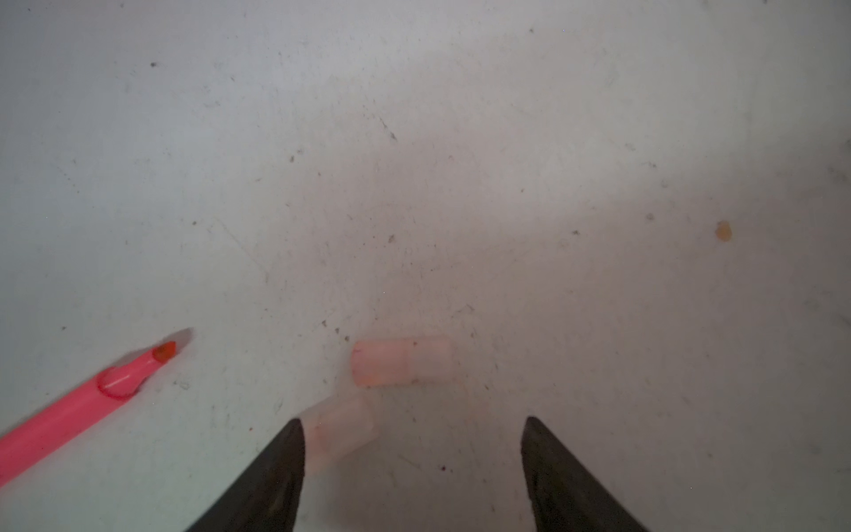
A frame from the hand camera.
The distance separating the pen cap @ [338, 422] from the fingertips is 3.2 centimetres.
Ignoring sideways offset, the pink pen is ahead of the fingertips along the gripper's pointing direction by 1.7 centimetres.
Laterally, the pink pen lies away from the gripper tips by 11.7 centimetres left.
